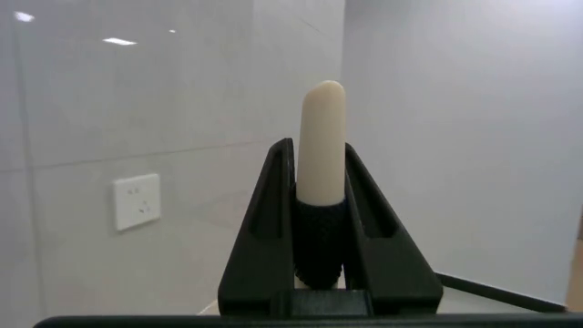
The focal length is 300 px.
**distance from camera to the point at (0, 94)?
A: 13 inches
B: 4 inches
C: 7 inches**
A: 13 inches

